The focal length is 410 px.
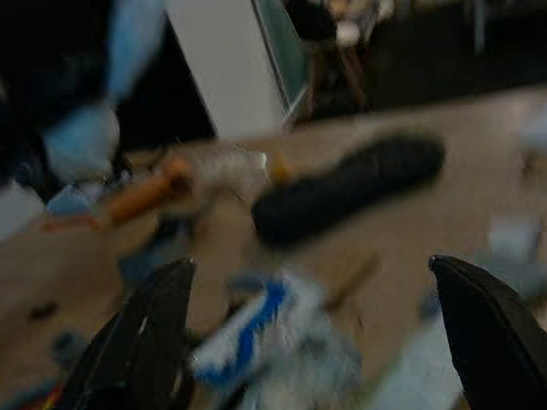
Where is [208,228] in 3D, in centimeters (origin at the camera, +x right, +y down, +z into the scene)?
(-7.4, 2.7, 46.1)

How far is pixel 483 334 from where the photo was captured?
80 mm

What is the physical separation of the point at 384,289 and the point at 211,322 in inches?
5.56

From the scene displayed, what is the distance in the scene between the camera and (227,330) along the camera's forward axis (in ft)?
0.959

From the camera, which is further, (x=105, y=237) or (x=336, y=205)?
(x=105, y=237)

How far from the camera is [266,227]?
1.242ft

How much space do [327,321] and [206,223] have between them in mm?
229

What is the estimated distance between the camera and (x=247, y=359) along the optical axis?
0.855 feet

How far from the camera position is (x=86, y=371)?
6.9 cm

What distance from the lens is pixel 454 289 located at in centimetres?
9.4

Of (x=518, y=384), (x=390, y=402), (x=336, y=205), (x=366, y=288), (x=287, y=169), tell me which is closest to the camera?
(x=518, y=384)

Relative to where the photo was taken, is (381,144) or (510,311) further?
(381,144)

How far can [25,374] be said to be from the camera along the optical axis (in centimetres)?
34.9

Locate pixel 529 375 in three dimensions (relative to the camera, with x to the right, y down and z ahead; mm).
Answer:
(43, 29, 65)

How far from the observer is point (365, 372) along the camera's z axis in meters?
0.247

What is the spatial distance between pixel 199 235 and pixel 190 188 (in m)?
0.110

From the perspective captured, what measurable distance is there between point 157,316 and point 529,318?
0.073 metres

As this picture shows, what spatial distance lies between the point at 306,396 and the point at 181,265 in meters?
0.166

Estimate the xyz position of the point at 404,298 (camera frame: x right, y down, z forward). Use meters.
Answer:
(0.094, 0.067, 0.281)

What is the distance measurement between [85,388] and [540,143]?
43.6 centimetres

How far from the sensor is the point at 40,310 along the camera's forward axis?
0.429 m

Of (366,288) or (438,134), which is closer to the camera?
(366,288)

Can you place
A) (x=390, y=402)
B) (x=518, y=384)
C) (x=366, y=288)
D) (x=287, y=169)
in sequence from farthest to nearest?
(x=287, y=169), (x=366, y=288), (x=390, y=402), (x=518, y=384)
